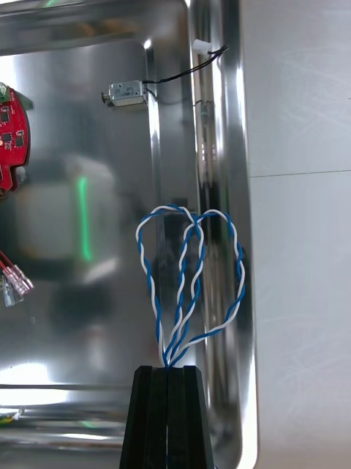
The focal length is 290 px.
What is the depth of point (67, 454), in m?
0.197
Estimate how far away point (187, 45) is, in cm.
18.6
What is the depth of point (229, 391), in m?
0.184
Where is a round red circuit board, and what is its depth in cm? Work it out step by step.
Position in the image: (14, 137)
Opposite edges: (14, 91), (14, 188)
Apparent span = 188 − 91 = 97 px
Real span ≈ 6.7 cm
Distance = focal length × real span / apparent span = 290 × 6.7 / 97 = 20.0 cm
